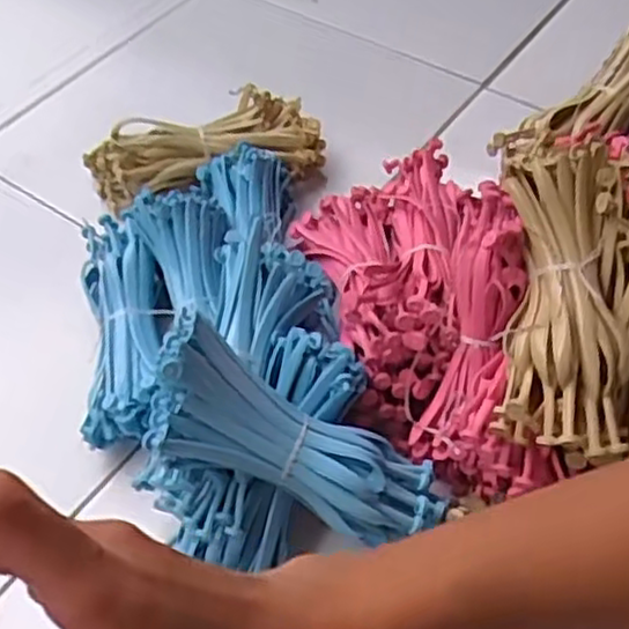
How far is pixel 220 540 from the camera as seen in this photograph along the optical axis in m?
0.524

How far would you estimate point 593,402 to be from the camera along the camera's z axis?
0.479m

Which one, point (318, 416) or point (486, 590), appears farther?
point (318, 416)

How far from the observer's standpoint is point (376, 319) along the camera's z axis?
582 millimetres

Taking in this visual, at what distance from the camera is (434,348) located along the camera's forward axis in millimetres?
577

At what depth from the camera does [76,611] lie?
20.5cm

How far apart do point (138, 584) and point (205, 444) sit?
0.284m

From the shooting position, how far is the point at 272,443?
20.09 inches

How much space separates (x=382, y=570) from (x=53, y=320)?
63.7 centimetres

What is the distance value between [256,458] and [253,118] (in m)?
0.376

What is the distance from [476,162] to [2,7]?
0.840 meters

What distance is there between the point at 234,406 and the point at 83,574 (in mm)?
299

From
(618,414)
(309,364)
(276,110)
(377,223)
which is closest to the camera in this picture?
(618,414)

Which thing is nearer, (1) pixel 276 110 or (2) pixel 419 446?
(2) pixel 419 446

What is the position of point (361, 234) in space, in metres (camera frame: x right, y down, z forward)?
(0.038, -0.066, 0.658)

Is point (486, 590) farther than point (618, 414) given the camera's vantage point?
No

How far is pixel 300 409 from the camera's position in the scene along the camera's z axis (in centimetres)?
53.6

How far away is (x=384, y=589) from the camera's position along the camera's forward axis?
0.262 metres

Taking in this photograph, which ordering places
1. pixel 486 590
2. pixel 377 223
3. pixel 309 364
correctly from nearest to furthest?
pixel 486 590 < pixel 309 364 < pixel 377 223

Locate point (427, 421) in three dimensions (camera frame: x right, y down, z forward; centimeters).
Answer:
(7.8, 7.4, 56.4)

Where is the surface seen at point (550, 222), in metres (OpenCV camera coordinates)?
(0.154, -0.060, 0.526)

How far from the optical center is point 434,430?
1.811 feet

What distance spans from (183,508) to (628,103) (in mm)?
519
